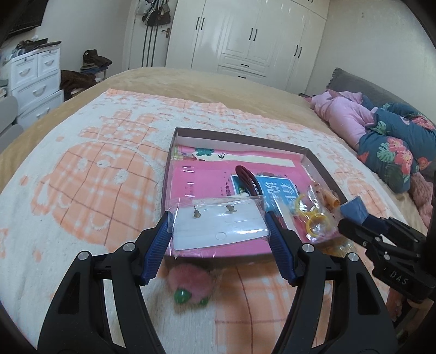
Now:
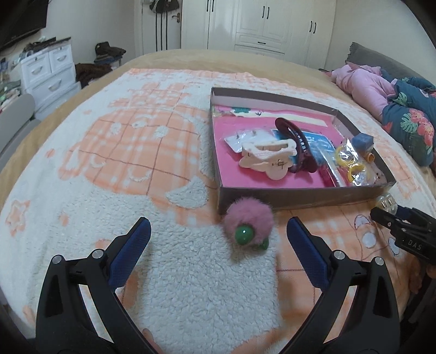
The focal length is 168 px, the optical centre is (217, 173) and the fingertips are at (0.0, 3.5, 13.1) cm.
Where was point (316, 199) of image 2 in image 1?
[264, 258]
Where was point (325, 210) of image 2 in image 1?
[273, 266]
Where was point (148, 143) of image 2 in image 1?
[108, 188]
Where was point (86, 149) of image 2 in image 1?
[55, 185]
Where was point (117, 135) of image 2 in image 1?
[82, 173]
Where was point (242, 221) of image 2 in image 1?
[179, 286]
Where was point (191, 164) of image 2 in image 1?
[146, 216]
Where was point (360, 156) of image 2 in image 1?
[322, 204]
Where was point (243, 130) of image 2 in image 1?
[201, 178]
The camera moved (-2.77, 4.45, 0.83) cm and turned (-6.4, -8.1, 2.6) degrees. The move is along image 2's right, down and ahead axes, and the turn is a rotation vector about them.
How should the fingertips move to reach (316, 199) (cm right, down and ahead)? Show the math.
In image 1: (264, 258)
Lens distortion: too large to triangulate
Depth ~ 14.7 cm
Right of the camera ~ 10.0 cm
Down from the camera ~ 2.6 cm
Offset = (right, down, depth) - fingertips = (10.0, 2.6, 14.7) - (0.0, 3.5, 13.1) = (10.0, -0.9, 1.6) cm
Between the fingers? no
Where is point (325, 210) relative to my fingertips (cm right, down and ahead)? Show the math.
In image 1: (273, 266)
Lens distortion: too large to triangulate
Depth ~ 16.1 cm
Right of the camera ~ 12.3 cm
Down from the camera ~ 4.2 cm
Offset = (right, down, depth) - fingertips = (12.3, 4.2, 16.1) - (0.0, 3.5, 13.1) = (12.3, 0.7, 3.0) cm
Between the fingers? no
